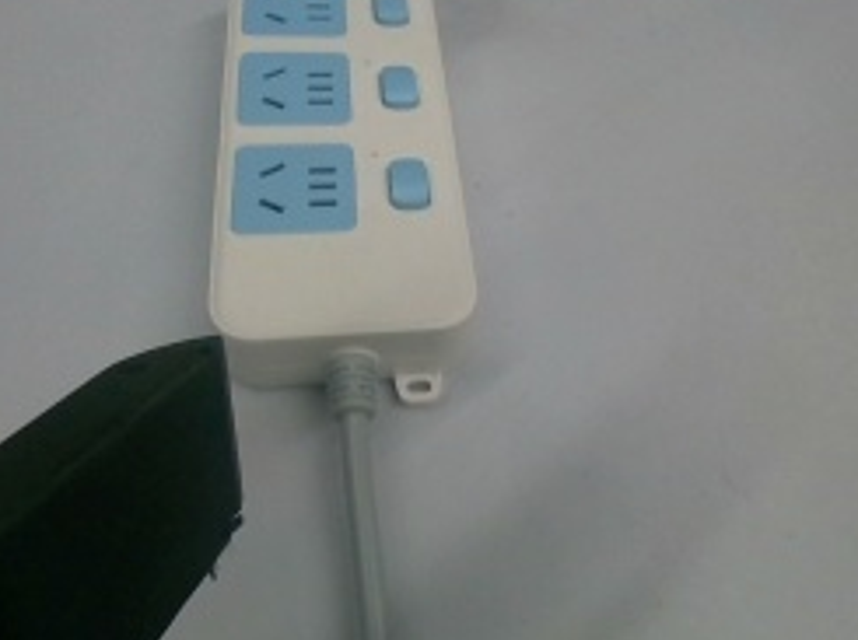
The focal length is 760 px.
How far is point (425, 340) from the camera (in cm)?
20.4
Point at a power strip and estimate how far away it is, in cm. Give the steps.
Position in the image: (337, 152)
Edges: (218, 180), (460, 180)
Size in pixels = 460 - 218 = 242 px
Real size ≈ 6.9 cm
Depth = focal length · real size / size in pixels = 760 · 6.9 / 242 = 21.7 cm
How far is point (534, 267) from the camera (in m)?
0.25
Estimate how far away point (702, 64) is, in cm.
32.5
